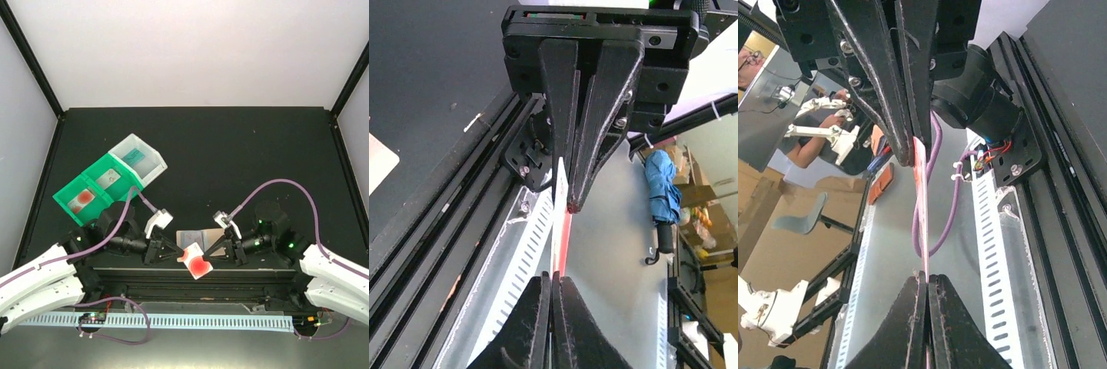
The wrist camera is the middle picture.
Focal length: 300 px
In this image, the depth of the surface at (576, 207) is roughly 13.3 centimetres.
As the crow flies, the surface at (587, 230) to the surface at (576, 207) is 37.1 centimetres.
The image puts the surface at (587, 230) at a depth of 49.5 centimetres.
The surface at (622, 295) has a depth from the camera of 51.6 centimetres.
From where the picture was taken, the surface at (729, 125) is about 286.4 centimetres away.
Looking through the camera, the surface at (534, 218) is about 39.9 centimetres away.
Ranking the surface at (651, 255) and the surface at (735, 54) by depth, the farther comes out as the surface at (651, 255).
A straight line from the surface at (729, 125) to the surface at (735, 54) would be 290.7 centimetres long.
